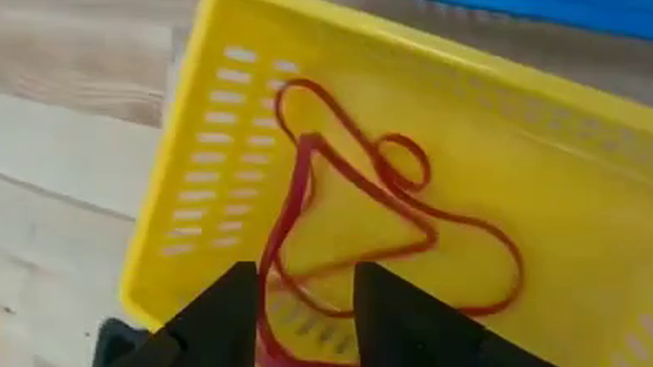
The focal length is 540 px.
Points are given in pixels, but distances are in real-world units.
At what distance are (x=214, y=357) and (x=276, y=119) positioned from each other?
13.9 cm

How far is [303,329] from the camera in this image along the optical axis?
0.637 feet

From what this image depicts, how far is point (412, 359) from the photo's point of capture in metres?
0.076

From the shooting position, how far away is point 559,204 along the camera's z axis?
17.4 cm

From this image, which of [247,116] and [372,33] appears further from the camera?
[247,116]

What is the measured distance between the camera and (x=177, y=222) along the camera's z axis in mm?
176

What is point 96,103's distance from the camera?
0.799 feet

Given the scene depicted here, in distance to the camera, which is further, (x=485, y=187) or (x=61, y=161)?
(x=61, y=161)

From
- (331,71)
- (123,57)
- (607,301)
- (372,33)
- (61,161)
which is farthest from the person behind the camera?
(61,161)

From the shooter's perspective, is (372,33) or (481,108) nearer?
(372,33)

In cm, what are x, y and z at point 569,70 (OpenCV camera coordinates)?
(7.4, -3.5, 17.6)

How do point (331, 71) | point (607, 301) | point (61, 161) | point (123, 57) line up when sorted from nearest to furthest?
point (607, 301) < point (331, 71) < point (123, 57) < point (61, 161)

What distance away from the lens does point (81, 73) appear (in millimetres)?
245

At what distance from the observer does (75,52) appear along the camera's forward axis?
0.245 metres

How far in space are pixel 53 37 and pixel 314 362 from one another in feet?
0.650

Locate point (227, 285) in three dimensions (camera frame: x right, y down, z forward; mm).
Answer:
(-17, 17, 90)

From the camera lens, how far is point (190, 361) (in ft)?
0.207

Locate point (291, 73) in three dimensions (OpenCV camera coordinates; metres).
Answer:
(-0.013, -0.039, 0.193)

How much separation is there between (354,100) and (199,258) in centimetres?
8.0

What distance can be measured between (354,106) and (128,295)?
102mm

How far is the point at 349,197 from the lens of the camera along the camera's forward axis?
0.653ft

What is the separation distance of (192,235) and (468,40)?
0.114m

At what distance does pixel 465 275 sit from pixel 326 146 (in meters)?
0.065
